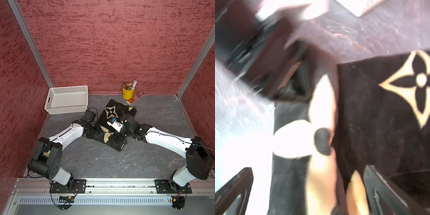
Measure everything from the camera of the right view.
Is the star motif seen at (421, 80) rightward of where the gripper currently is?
Yes
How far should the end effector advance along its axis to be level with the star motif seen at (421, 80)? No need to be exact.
The star motif seen at (421, 80) is 17 cm ahead.
